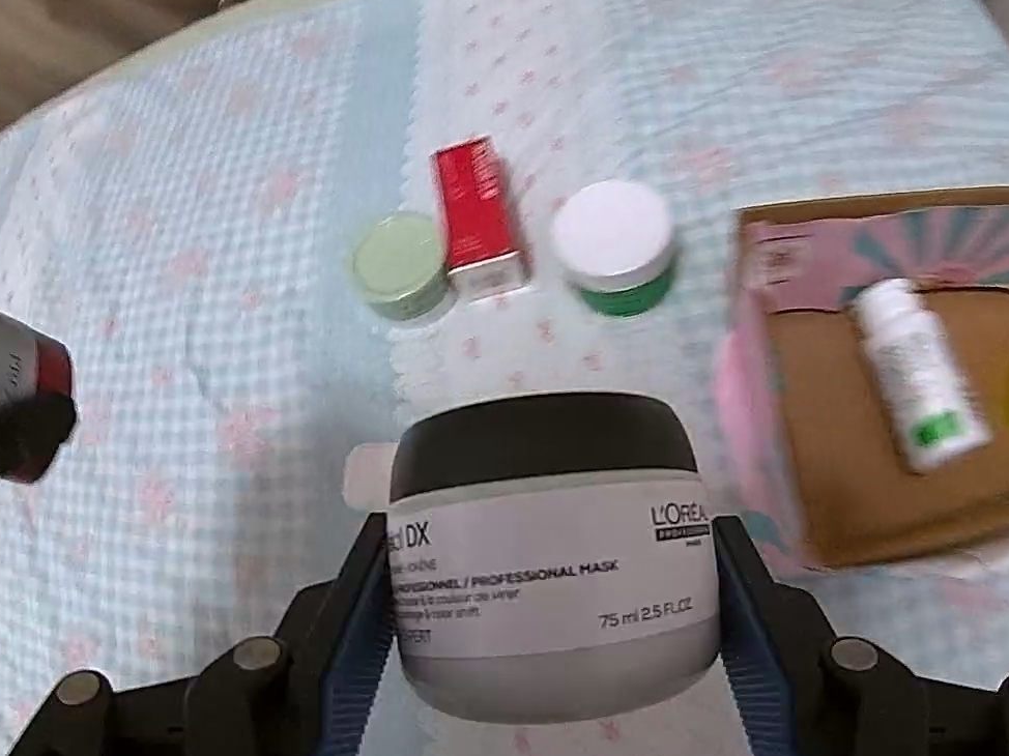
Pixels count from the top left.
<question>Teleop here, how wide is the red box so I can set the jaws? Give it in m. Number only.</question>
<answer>0.043</answer>
